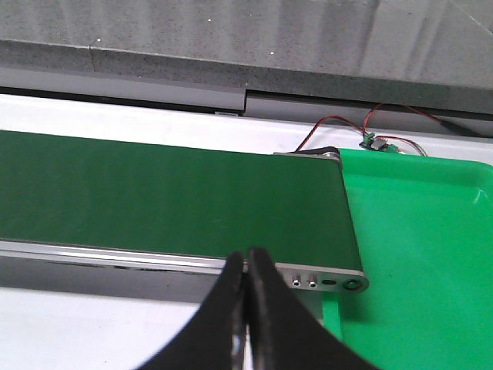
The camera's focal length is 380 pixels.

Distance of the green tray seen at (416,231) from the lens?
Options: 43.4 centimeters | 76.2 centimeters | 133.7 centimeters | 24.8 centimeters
43.4 centimeters
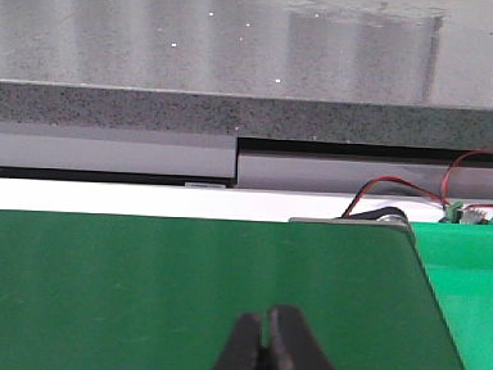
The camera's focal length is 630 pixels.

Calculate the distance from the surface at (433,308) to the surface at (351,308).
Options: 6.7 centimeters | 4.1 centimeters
4.1 centimeters
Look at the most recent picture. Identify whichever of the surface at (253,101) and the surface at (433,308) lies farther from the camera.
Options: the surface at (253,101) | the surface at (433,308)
the surface at (253,101)
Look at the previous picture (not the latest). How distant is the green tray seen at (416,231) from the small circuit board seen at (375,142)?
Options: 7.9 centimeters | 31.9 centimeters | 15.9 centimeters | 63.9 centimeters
15.9 centimeters
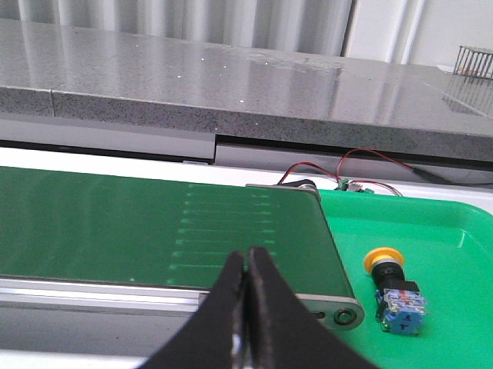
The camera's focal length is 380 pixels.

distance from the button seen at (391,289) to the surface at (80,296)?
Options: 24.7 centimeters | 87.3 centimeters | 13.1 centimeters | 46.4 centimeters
24.7 centimeters
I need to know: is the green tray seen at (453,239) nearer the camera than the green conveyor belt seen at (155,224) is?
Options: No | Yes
No
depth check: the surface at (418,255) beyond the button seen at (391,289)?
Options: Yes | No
Yes
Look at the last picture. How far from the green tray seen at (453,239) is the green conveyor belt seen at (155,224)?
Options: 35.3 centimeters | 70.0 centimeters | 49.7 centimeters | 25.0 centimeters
35.3 centimeters
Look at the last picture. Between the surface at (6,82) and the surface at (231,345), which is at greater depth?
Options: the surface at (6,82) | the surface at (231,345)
the surface at (6,82)
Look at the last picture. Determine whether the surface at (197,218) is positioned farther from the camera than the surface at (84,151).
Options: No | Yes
No
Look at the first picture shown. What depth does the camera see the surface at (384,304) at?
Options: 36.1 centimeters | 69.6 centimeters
36.1 centimeters
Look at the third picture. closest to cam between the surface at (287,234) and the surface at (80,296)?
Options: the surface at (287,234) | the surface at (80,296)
the surface at (80,296)
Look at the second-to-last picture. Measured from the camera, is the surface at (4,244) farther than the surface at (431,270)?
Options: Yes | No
No
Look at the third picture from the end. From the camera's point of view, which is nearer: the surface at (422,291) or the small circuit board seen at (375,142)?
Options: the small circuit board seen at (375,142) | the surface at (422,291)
the surface at (422,291)
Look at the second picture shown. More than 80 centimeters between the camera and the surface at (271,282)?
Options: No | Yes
No
